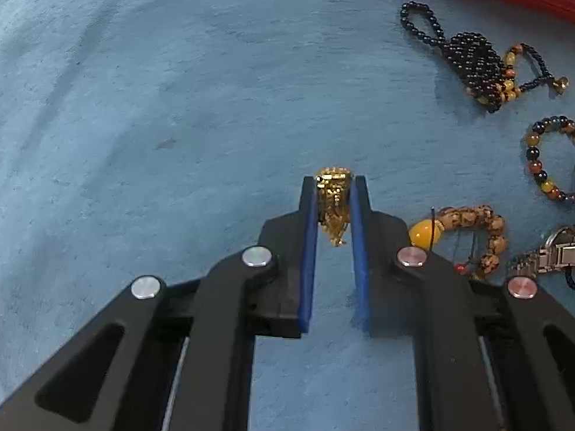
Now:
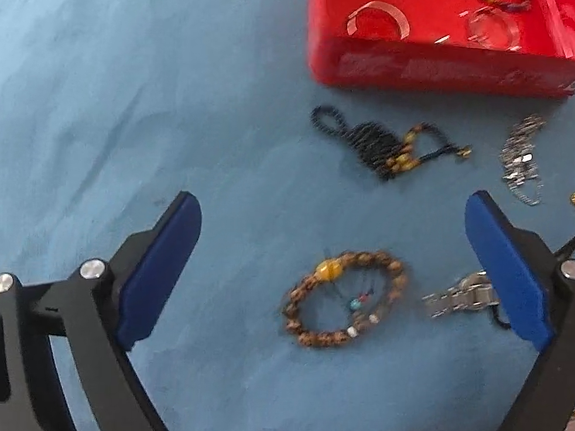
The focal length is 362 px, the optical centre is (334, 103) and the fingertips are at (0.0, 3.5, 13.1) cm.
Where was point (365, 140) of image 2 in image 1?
[471, 57]
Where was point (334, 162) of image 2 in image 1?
[428, 82]
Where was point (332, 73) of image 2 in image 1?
out of view
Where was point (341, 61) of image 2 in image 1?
out of view
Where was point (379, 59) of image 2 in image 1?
out of view
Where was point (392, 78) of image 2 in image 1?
out of view
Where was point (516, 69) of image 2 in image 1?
out of view
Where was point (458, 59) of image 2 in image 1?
out of view
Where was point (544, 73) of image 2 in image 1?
out of view
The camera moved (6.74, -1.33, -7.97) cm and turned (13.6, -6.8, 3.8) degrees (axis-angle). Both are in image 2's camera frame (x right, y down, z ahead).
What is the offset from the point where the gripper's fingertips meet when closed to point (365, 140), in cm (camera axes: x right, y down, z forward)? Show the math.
Match in image 1: (471, 57)
Lens distortion: small
Without the rotation = (471, 57) rotated by (-13.6, 6.8, -3.8) degrees = (521, 132)
Parallax in x = 521 − 365 = 156 px
Pixels from centre = 521 − 334 = 187 px
Depth = (focal length × move right − pixels from centre × move ahead) / parallax = (362 × 6.74 − 187 × (-7.97)) / 156 = (2439.88 − (-1490.39)) / 156 = 3930.27 / 156 = 25.2 cm
Right of the camera = (x − centre x) × depth / focal length = (365 − 334) × 25.2 / 362 = 2.2 cm
Down from the camera = (y − centre y) × depth / focal length = (140 − 103) × 25.2 / 362 = 2.6 cm
From the fingertips = (right, down, depth) − fingertips = (2.2, 2.6, 25.2) − (0.0, 3.5, 13.1) = (2.2, -0.9, 12.1) cm
Between the fingers? no
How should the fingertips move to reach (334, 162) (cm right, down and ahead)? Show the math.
Match in image 1: (428, 82)
Lens distortion: small
Without the rotation = (428, 82) rotated by (-13.6, 6.8, -3.8) degrees = (478, 162)
Parallax in x = 478 − 334 = 144 px
Pixels from centre = 478 − 334 = 144 px
Depth = (focal length × move right − pixels from centre × move ahead) / parallax = (362 × 6.74 − 144 × (-7.97)) / 144 = (2439.88 − (-1147.68)) / 144 = 3587.56 / 144 = 24.9 cm
Right of the camera = (x − centre x) × depth / focal length = (334 − 334) × 24.9 / 362 = 0.0 cm
Down from the camera = (y − centre y) × depth / focal length = (162 − 103) × 24.9 / 362 = 4.1 cm
From the fingertips = (right, down, depth) − fingertips = (0.0, 4.1, 24.9) − (0.0, 3.5, 13.1) = (0.0, 0.6, 11.8) cm
Between the fingers? no
